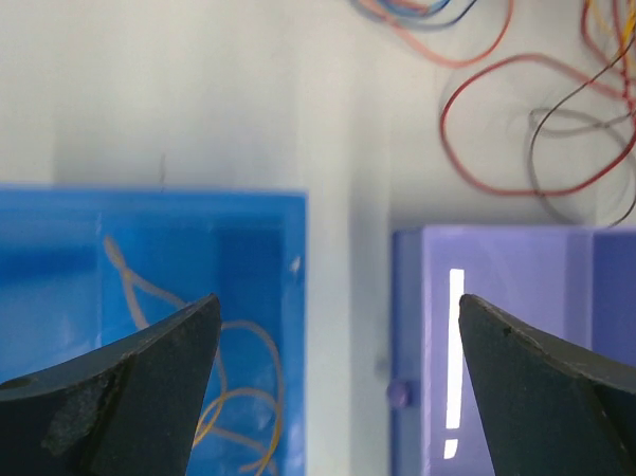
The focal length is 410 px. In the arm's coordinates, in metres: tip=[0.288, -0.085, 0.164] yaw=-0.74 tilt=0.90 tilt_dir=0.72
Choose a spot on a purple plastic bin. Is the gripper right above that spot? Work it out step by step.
Purple plastic bin: at (591, 286)
Going straight down, the gripper lands at: (313, 283)
Offset right in the picture: about 0.222 m
Offset up in the picture: about -0.006 m
Picture right, in the arm's axes = (cos(yaw), sin(yaw)) = (cos(-0.74), sin(-0.74)) = (0.738, -0.674)
Picture up, in the arm's axes = (-sin(yaw), cos(yaw)) = (0.674, 0.738)
Move = offset right * picture right + offset up * picture up = 0.222 * (0.738, -0.674) + (-0.006) * (0.674, 0.738) = (0.160, -0.154) m
Target = tip + move = (0.288, -0.085) + (0.160, -0.154) = (0.448, -0.239) m
Distance to move = sqrt(0.160^2 + (-0.154)^2) = 0.222 m
Lined up (within 0.02 m)? 0.222 >= 0.02, so no
